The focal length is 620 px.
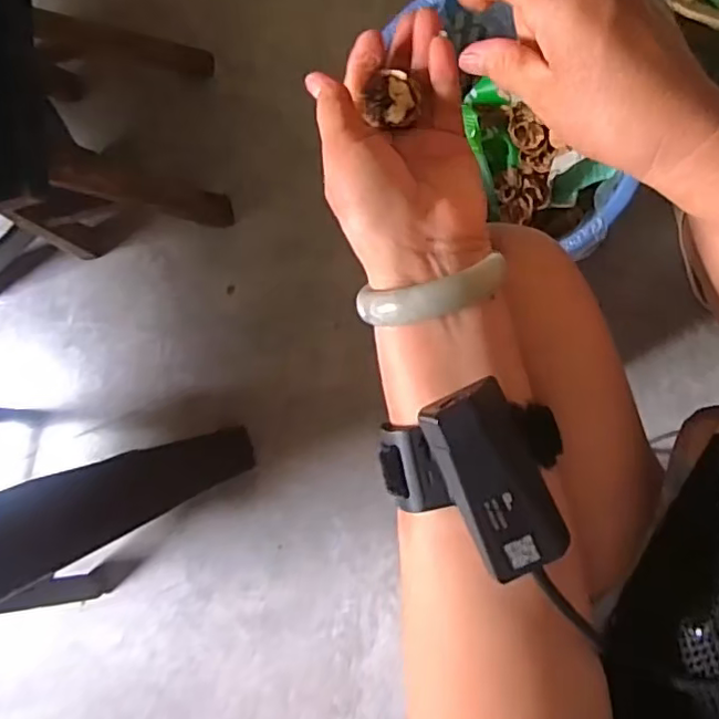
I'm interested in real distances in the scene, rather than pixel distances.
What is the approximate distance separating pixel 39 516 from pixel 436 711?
1.336ft

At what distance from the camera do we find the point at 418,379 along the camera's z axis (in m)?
0.279

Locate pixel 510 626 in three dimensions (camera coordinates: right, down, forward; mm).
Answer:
(66, 106, 277)

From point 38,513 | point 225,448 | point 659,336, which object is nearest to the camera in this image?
point 38,513

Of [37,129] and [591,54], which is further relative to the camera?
[37,129]

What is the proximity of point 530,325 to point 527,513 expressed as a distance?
9.8cm

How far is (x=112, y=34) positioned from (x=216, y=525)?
68.6 cm

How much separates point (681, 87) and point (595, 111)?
36 mm

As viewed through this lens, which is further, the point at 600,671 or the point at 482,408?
the point at 600,671

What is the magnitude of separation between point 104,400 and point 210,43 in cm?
54.9

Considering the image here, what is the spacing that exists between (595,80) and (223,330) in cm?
77.7

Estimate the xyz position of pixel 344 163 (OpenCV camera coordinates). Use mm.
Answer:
(-5, -94, 289)

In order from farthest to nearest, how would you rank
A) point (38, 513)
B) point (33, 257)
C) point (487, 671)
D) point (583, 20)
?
point (33, 257), point (38, 513), point (487, 671), point (583, 20)

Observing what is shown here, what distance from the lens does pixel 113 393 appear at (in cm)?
103.6

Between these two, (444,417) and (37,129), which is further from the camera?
(37,129)

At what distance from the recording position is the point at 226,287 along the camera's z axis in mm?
936

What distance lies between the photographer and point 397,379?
291mm

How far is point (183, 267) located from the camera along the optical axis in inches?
37.89

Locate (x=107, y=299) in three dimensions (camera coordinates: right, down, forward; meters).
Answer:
(-0.353, -0.104, 1.010)

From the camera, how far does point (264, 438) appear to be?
0.959 metres

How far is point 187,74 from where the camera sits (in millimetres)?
918

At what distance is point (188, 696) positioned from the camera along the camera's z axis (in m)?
1.013

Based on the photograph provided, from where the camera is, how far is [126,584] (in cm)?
102.4
